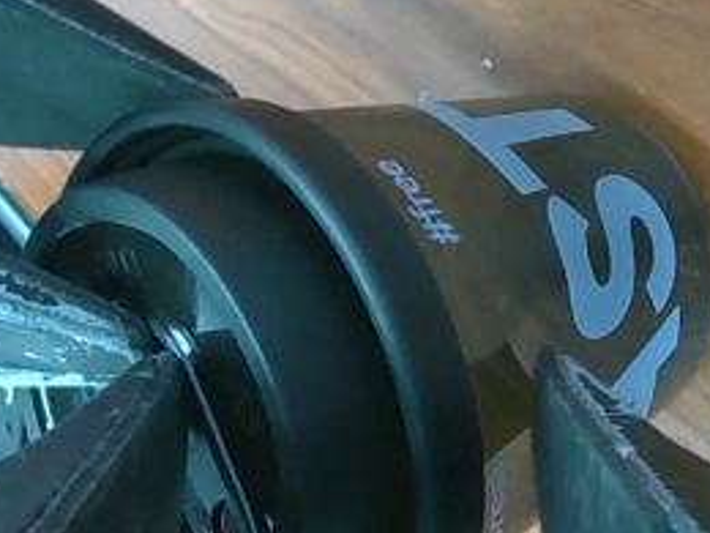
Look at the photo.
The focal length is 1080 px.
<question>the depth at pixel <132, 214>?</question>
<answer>139 mm</answer>
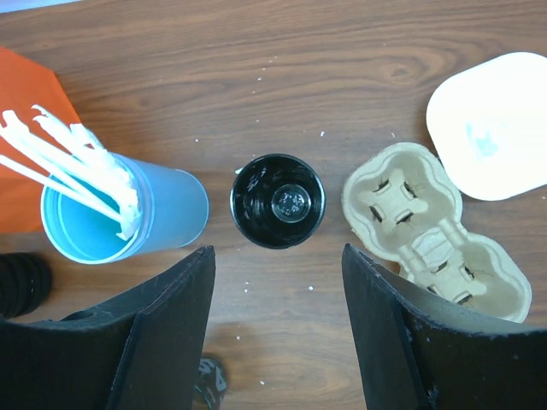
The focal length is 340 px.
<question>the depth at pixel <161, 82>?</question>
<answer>461 mm</answer>
